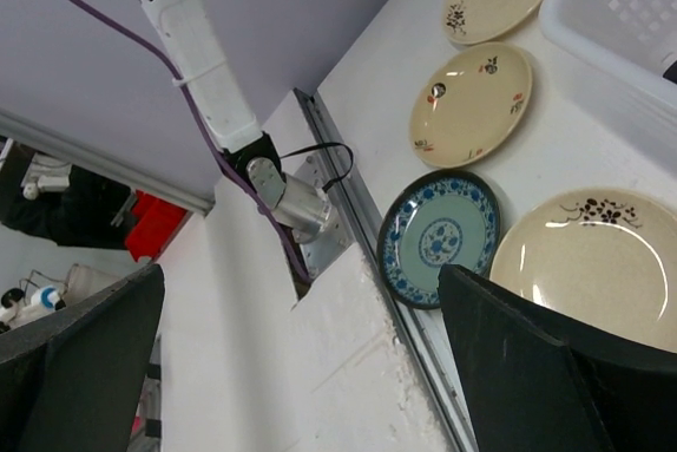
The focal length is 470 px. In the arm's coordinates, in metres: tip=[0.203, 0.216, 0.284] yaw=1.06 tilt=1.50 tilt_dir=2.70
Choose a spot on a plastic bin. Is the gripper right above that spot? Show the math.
Plastic bin: at (610, 10)
Going straight down, the gripper lands at: (633, 404)
Error right in the picture ≈ 0.109 m (measured parallel to the ground, though from here the point appears left of the landing spot)
Error up in the picture ≈ 0.261 m
Picture right, in the arm's axes = (cos(yaw), sin(yaw)) = (cos(1.06), sin(1.06)) = (0.489, 0.872)
Picture up, in the arm's axes = (-sin(yaw), cos(yaw)) = (-0.872, 0.489)
Move = error right * picture right + error up * picture up = 0.109 * (0.489, 0.872) + 0.261 * (-0.872, 0.489) = (-0.174, 0.223) m
Goal = tip + move = (0.203, 0.216) + (-0.174, 0.223) = (0.029, 0.439) m
Length of the move = sqrt((-0.174)^2 + 0.223^2) = 0.283 m
Lined up (within 0.02 m)? 0.283 >= 0.02, so no
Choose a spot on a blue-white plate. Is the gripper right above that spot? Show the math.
Blue-white plate: at (445, 221)
Going straight down, the gripper lands at: (633, 404)
Error right in the picture ≈ -0.103 m
Error up in the picture ≈ 0.198 m
Picture right, in the arm's axes = (cos(yaw), sin(yaw)) = (cos(1.06), sin(1.06)) = (0.489, 0.872)
Picture up, in the arm's axes = (-sin(yaw), cos(yaw)) = (-0.872, 0.489)
Move = error right * picture right + error up * picture up = -0.103 * (0.489, 0.872) + 0.198 * (-0.872, 0.489) = (-0.223, 0.007) m
Goal = tip + move = (0.203, 0.216) + (-0.223, 0.007) = (-0.020, 0.223) m
Length of the move = sqrt((-0.223)^2 + 0.007^2) = 0.223 m
Lined up (within 0.02 m)? 0.223 >= 0.02, so no
